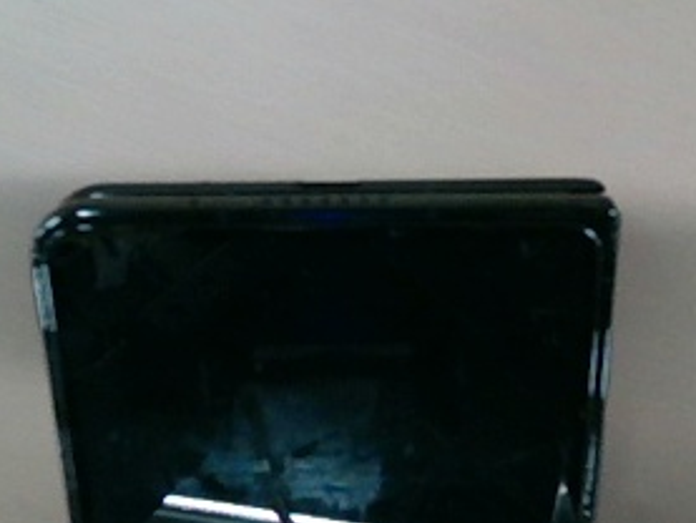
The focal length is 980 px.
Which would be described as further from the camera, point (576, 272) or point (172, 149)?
point (172, 149)

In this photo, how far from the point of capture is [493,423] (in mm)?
127

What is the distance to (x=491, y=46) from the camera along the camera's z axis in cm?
15.7

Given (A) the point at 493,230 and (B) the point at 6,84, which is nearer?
(A) the point at 493,230

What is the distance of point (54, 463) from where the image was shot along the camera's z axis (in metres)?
0.17

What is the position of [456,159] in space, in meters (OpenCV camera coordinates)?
(0.018, -0.017, 0.161)

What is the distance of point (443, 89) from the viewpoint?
15.9 centimetres

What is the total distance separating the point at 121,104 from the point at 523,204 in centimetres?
7.3

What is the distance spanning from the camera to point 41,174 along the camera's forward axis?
0.16 metres

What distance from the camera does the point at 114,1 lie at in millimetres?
157

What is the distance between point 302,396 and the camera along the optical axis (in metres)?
0.13

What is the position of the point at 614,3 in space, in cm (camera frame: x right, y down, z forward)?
(4.4, -4.2, 15.6)

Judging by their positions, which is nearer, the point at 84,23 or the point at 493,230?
the point at 493,230

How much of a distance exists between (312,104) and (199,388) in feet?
0.18

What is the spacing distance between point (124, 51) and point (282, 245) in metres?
0.06

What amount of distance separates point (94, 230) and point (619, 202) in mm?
87

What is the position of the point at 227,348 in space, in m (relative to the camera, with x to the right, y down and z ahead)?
(-0.015, 0.011, 0.126)

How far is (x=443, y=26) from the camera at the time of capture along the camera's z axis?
15.7 centimetres

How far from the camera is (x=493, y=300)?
0.400 ft

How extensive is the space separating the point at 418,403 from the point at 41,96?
8.1 cm

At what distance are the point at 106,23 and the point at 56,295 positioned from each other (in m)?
0.05
